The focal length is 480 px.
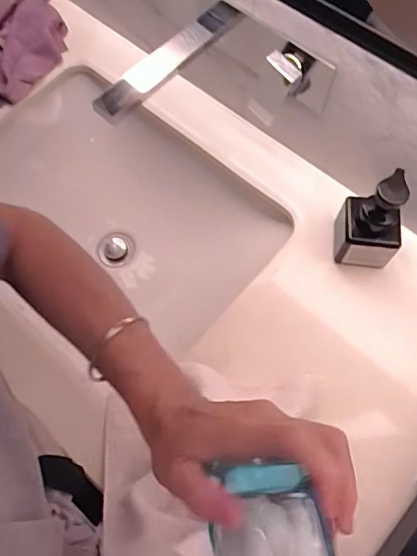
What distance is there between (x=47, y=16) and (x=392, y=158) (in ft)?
2.010

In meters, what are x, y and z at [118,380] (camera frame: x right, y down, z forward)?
(-0.066, 0.075, 0.352)

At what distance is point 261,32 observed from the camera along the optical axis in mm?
567

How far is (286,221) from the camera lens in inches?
27.73

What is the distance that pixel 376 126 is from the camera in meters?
0.553

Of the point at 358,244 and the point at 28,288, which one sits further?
the point at 358,244

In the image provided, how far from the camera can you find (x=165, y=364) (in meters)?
0.358

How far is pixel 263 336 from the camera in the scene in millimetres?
615

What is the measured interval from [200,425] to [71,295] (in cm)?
14.6

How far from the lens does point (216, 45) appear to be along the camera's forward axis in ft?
2.050

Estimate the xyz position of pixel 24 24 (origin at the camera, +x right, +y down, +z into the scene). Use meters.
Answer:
(-0.309, -0.424, 0.782)

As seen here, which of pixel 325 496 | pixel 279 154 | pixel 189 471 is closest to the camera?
pixel 325 496

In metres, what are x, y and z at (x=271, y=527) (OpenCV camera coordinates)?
(0.032, 0.127, 0.252)

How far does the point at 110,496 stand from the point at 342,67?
0.538 m

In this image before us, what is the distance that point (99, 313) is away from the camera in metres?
0.373

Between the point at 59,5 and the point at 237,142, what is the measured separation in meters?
0.426

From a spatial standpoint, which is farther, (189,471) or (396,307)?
(396,307)

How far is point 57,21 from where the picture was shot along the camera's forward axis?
792 mm

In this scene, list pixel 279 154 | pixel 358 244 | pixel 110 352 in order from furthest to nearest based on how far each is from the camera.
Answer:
pixel 279 154 → pixel 358 244 → pixel 110 352

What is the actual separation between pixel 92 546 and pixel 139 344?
0.687 ft

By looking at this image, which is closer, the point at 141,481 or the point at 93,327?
the point at 93,327

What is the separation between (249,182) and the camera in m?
0.719

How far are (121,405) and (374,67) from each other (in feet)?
1.535
